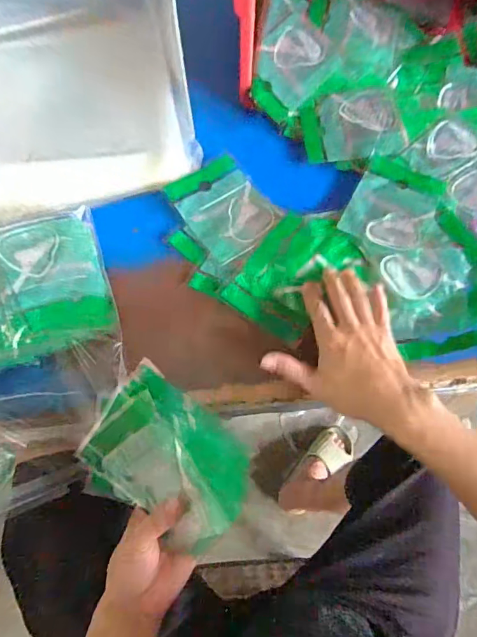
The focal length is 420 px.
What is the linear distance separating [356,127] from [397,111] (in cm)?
6.5

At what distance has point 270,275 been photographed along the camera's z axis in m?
0.490

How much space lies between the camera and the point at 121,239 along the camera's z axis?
0.505 m

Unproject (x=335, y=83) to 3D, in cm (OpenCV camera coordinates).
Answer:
(13.4, -32.2, 59.6)

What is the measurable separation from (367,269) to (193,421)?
0.871 feet

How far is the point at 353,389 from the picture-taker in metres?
0.392

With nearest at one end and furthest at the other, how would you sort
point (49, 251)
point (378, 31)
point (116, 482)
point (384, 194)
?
1. point (116, 482)
2. point (49, 251)
3. point (384, 194)
4. point (378, 31)

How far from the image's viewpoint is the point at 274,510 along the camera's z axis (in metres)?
1.009

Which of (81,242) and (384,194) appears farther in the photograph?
(384,194)

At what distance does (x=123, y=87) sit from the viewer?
0.652 m

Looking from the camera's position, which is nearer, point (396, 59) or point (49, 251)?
point (49, 251)

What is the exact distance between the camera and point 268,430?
1.111 m

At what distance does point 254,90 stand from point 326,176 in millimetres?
162

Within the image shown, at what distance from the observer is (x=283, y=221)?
20.43 inches

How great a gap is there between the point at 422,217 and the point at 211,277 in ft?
0.888

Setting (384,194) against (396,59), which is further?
(396,59)

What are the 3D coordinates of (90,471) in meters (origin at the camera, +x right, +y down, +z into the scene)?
(-0.149, 0.154, 0.421)

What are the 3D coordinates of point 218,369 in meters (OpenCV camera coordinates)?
(-0.022, 0.055, 0.447)

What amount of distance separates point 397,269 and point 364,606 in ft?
1.349

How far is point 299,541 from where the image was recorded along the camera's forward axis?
98.4cm

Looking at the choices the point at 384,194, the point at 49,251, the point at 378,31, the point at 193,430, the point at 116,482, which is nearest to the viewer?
the point at 193,430

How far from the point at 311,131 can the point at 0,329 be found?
0.457m

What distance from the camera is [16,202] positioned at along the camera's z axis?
0.551 m
